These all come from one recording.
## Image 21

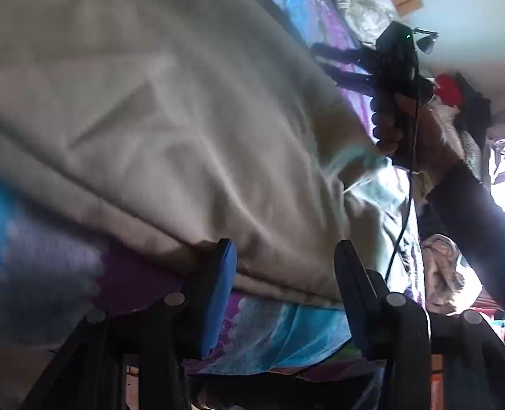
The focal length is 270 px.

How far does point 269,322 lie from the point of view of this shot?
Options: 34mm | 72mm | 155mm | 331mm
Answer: 155mm
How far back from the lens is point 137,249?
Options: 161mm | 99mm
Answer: 99mm
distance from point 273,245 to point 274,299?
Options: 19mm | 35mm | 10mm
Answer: 35mm
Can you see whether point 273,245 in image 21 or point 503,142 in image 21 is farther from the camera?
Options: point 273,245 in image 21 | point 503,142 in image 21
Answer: point 503,142 in image 21
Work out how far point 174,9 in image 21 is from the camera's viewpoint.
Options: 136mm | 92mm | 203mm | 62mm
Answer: 136mm
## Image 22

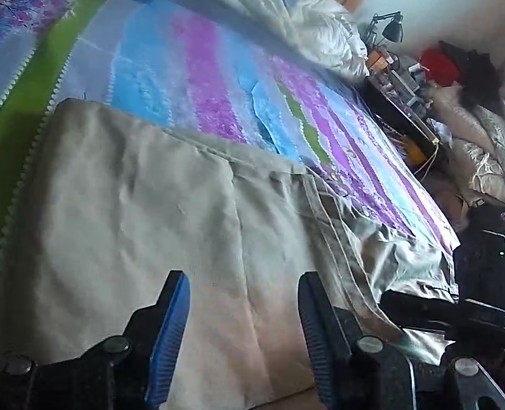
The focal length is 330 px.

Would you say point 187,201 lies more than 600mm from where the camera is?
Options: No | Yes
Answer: No
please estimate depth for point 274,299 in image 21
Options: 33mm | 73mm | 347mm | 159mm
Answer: 159mm
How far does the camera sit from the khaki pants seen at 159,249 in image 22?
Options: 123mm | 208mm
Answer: 208mm
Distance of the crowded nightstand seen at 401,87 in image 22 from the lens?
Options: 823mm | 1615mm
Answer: 1615mm
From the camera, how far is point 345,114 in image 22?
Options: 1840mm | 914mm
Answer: 914mm
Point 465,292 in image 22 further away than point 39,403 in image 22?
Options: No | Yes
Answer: Yes
